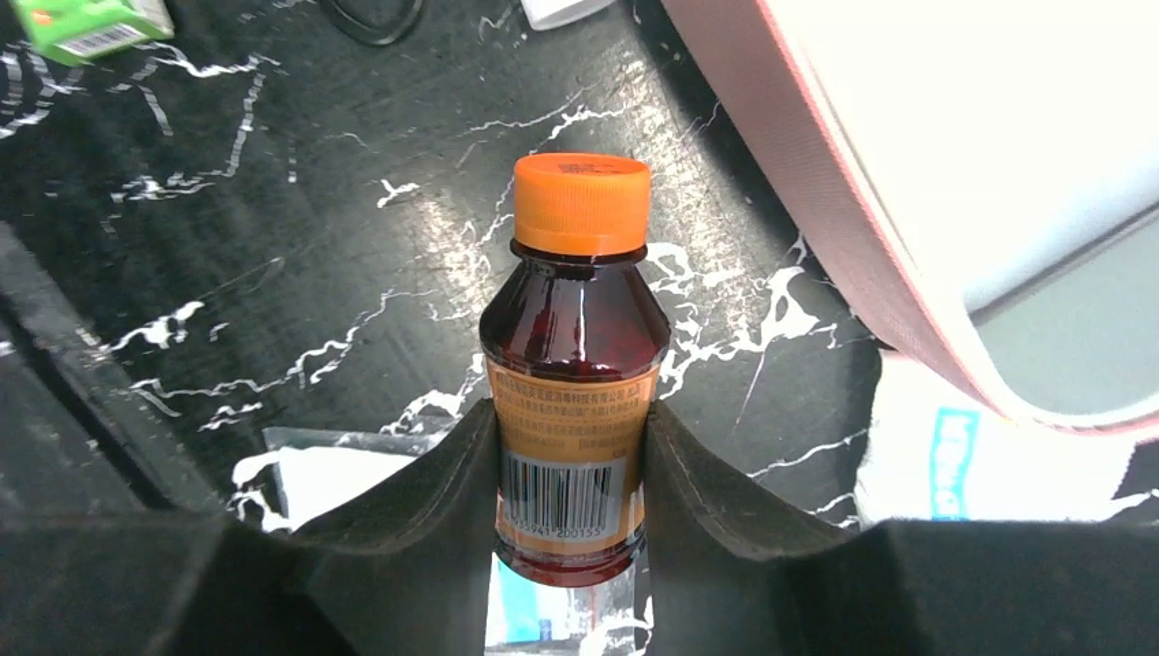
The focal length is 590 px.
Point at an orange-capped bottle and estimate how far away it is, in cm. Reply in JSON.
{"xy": [573, 324], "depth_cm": 11.7}
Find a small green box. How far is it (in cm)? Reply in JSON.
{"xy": [78, 30], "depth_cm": 17.5}
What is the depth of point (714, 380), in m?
0.232
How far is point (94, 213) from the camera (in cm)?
20.9
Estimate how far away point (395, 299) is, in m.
0.221
